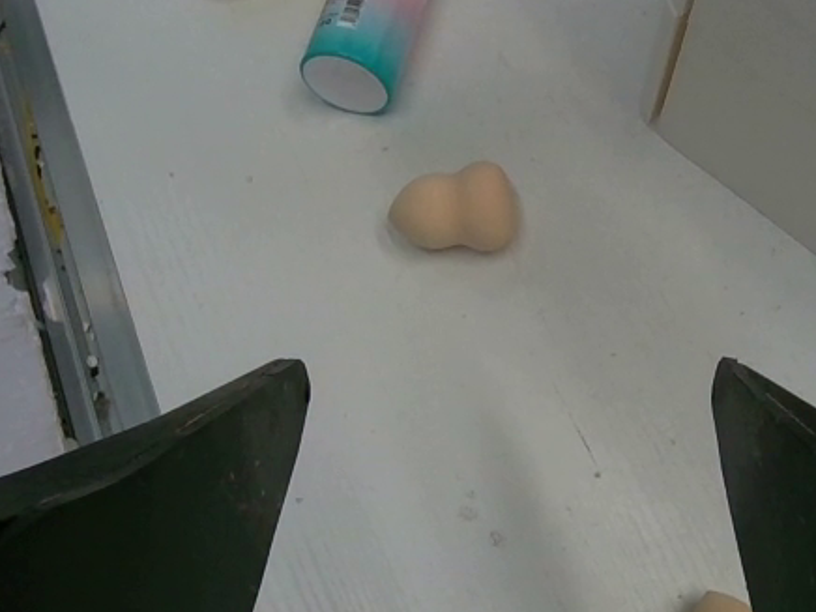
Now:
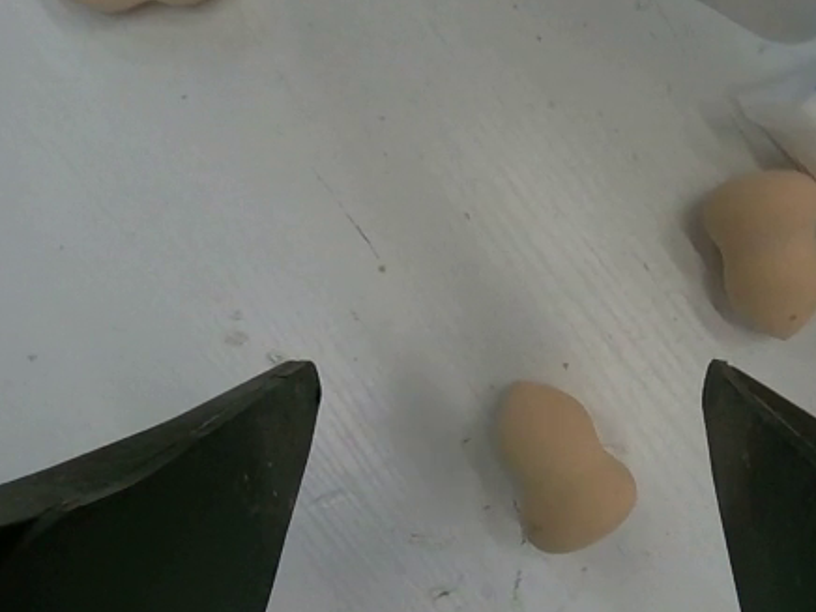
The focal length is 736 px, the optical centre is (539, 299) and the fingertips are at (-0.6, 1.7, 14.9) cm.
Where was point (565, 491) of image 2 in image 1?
out of view
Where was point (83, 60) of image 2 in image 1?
[396, 279]
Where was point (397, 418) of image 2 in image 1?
[592, 610]
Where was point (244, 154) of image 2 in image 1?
[501, 365]
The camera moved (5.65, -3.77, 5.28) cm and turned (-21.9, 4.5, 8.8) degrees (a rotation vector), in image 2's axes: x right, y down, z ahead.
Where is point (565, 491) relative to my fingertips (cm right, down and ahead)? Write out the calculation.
Match in image 1: out of view, so can't triangulate
Depth by eye: about 22.5 cm
Right of the camera = (x - centre x) * depth / focal length = (565 - 539) * 22.5 / 736 = 0.8 cm
Down from the camera = (y - centre y) * depth / focal length = (491 - 299) * 22.5 / 736 = 5.9 cm
Offset = (right, down, depth) - fingertips = (0.8, 5.9, 22.5) - (-0.6, 1.7, 14.9) = (1.4, 4.2, 7.6) cm
Between the fingers? no
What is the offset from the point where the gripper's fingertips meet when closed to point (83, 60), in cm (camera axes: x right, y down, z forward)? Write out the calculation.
Match in image 1: (396, 279)
Lens distortion: small
Corrected for the turn = (396, 279) rotated by (21.9, -4.5, -8.8) degrees = (295, 8)
Shift in x = 295 - 83 = 212 px
Pixels from centre = 295 - 539 = -244 px
Depth = (focal length * move right - pixels from centre * move ahead) / shift = (736 * 5.65 - (-244) * 5.28) / 212 = (4158.4 - (-1288.32)) / 212 = 5446.72 / 212 = 25.7 cm
Right of the camera: about -16.2 cm
Down from the camera: about -8.5 cm
Offset = (right, down, depth) - fingertips = (-16.2, -8.5, 25.7) - (-0.6, 1.7, 14.9) = (-15.6, -10.2, 10.8) cm
Between the fingers? no
